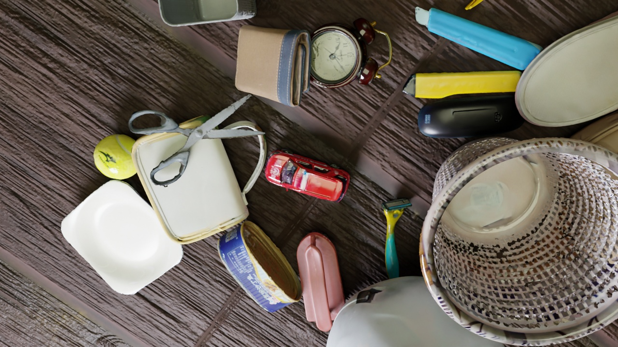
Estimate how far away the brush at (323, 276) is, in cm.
65.2
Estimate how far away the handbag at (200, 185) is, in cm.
63.6
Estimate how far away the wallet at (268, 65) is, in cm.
55.7
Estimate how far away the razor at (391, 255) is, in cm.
64.2
